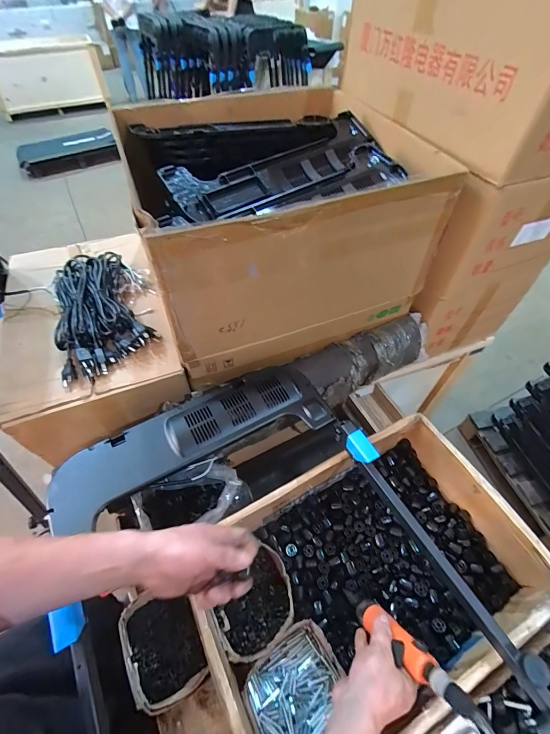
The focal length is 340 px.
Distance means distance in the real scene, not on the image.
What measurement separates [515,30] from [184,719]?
118.6cm

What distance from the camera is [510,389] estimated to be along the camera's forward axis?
5.221ft

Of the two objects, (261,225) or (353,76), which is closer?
(261,225)

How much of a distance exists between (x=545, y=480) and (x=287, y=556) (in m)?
1.161

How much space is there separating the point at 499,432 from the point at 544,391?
0.334 metres

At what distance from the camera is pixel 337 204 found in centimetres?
51.7

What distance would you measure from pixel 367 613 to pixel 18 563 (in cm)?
48.5

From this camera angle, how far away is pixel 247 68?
2.162 m

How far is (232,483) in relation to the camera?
2.023ft

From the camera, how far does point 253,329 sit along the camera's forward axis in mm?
646

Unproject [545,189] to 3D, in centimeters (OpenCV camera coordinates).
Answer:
(50.2, -32.9, 62.8)

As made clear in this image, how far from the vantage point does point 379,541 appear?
658 mm

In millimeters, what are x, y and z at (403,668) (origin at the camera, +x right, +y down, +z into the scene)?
(169, 395, 444)

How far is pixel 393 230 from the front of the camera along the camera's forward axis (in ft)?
1.980

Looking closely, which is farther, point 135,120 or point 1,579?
point 135,120

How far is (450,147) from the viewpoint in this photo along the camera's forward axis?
2.091ft

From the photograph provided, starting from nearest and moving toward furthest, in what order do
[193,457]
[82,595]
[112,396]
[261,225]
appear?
[82,595] < [261,225] < [193,457] < [112,396]

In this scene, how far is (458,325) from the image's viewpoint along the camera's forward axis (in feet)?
2.965

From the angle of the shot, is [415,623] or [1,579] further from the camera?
[415,623]

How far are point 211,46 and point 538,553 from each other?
8.968ft

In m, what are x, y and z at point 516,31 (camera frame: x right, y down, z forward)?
(0.344, -0.476, 0.481)

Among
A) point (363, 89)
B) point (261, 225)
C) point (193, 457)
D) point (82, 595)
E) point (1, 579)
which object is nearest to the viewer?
point (1, 579)

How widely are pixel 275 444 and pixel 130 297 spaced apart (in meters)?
0.513
